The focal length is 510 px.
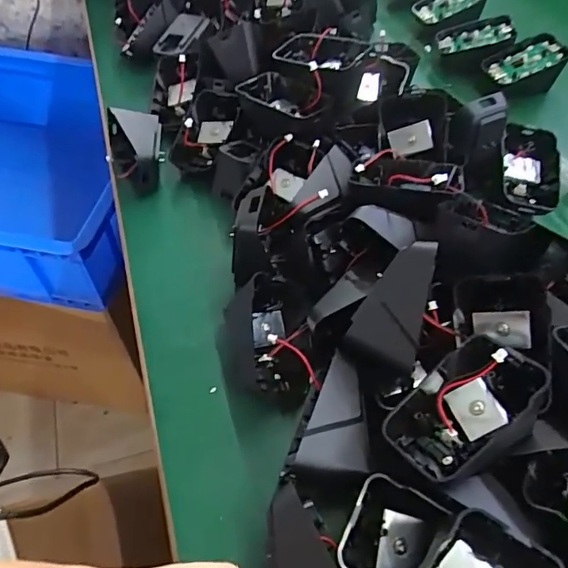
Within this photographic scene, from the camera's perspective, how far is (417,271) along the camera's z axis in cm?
25.5

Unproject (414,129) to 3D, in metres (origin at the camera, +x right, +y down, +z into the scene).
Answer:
(0.090, -0.107, 0.352)

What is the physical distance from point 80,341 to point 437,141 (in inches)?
26.33

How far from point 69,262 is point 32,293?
122 millimetres

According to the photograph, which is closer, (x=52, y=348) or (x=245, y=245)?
(x=245, y=245)

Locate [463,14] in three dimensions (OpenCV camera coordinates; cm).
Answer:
(18.7, -28.1, 53.1)

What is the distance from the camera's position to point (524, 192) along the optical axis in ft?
1.246

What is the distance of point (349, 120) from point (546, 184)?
6.05 inches

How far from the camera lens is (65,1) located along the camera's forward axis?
38.02 inches

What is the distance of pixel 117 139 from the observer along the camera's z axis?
41.0 centimetres

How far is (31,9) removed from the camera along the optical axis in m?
0.954

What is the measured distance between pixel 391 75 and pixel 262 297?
24.5cm

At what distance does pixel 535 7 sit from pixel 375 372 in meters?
0.683

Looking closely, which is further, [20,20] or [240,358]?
[20,20]

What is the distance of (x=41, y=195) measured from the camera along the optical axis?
38.13 inches

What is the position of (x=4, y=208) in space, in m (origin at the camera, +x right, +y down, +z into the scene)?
(-0.552, -0.149, 1.008)

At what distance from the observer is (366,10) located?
48.5 centimetres

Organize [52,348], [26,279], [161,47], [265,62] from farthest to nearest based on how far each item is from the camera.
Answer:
[52,348], [26,279], [161,47], [265,62]

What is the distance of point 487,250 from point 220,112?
0.241 metres

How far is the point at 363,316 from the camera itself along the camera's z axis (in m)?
0.264

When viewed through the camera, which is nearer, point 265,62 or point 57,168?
point 265,62

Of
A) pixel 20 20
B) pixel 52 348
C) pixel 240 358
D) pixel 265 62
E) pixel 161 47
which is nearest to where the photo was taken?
pixel 240 358

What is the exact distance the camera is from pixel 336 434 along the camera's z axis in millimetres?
249
